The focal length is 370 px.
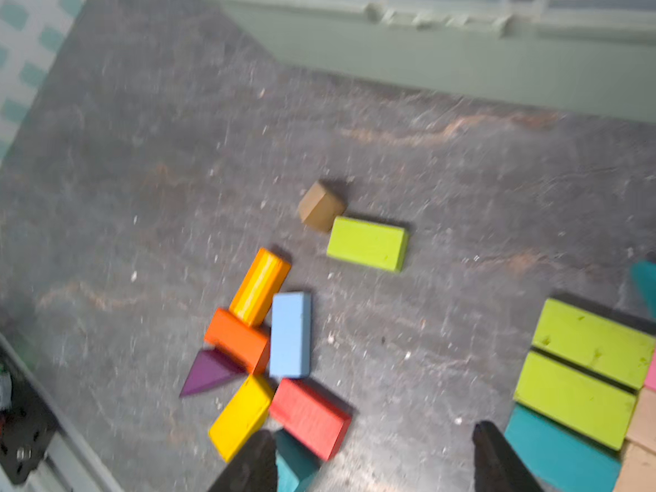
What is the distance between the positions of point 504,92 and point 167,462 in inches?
15.68

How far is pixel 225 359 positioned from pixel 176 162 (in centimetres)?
21.9

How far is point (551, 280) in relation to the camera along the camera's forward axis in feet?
0.780

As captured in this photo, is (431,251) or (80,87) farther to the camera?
(80,87)

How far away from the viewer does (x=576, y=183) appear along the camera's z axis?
0.799ft

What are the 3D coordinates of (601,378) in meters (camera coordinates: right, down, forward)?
(0.166, 0.075, 0.208)

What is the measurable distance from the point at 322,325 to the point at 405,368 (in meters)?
0.075

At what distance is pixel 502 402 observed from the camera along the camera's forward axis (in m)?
0.237

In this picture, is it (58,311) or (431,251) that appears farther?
(58,311)

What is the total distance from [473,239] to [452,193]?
0.127 feet

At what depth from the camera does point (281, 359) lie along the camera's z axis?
0.301 m

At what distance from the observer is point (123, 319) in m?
0.415

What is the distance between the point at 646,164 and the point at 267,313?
303mm

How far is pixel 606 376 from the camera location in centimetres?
20.6

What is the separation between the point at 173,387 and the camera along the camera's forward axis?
36.5 centimetres

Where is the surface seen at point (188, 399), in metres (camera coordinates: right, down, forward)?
(-0.123, 0.130, 0.354)

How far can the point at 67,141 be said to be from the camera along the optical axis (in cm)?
53.8

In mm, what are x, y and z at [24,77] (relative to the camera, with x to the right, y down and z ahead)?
(-440, -230, 606)

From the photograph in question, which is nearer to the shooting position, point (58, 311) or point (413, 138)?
point (413, 138)

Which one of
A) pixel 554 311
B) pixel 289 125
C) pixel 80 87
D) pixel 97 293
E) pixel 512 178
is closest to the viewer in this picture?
pixel 554 311

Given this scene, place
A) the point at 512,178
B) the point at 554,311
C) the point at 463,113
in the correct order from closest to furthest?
the point at 554,311
the point at 512,178
the point at 463,113

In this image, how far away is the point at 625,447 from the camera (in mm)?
194

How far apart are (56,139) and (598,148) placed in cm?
63.6
